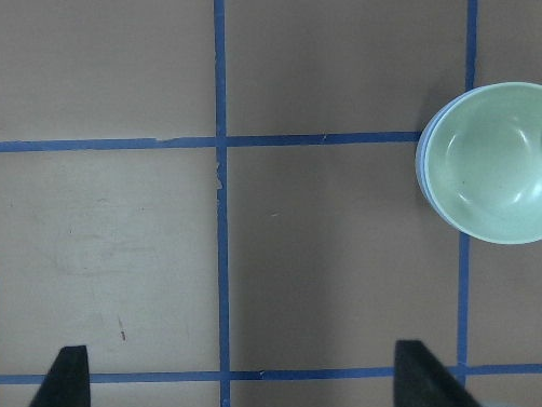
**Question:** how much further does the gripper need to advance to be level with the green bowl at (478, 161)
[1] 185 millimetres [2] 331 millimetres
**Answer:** [2]

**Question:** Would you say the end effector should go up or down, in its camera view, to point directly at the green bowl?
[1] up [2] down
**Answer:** [1]

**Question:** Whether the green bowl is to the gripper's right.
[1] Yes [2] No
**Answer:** [1]

